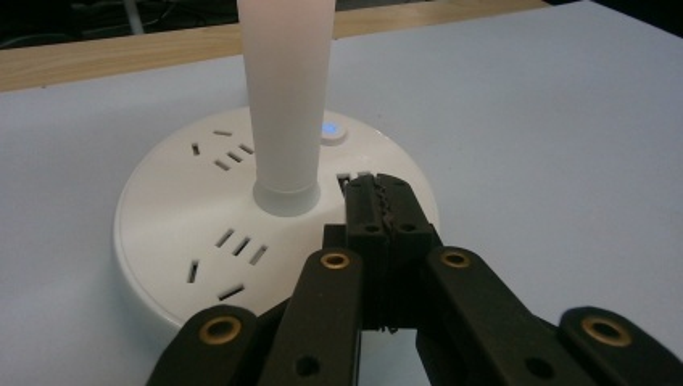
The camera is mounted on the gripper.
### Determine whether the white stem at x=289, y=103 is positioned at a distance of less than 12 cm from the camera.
Yes.

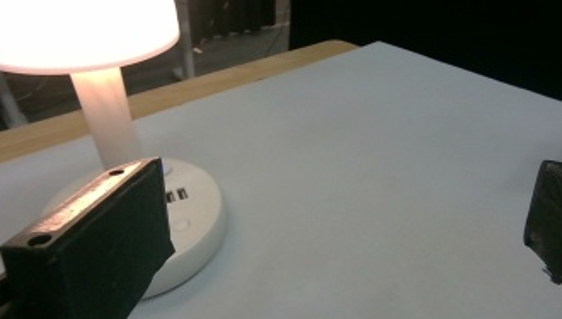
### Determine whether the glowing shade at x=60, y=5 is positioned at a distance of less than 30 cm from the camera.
Yes.

